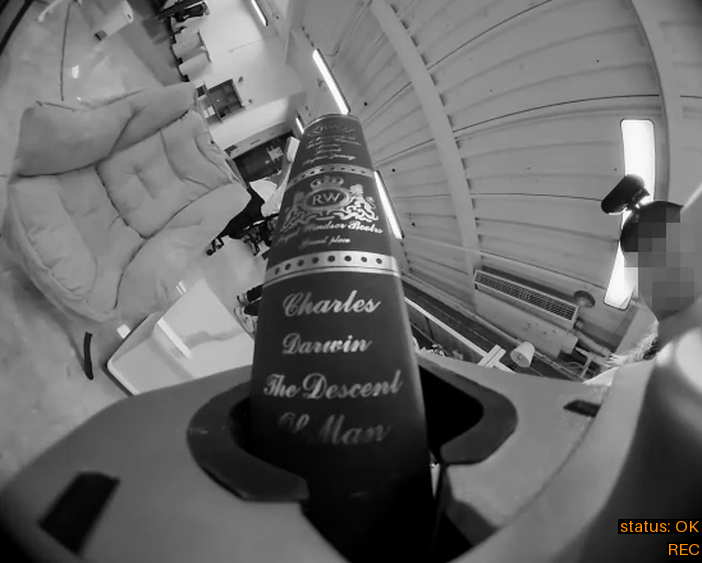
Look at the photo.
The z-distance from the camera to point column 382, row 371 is 0.066 m.
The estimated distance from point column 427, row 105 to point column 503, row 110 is 0.749 m.
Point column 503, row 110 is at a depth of 0.973 m.
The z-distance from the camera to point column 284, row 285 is 0.080 m.
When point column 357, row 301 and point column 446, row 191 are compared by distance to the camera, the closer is point column 357, row 301.
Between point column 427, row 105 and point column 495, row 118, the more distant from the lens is point column 427, row 105.
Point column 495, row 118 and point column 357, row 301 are 2.102 m apart.
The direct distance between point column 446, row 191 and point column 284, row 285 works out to 2.655 m.
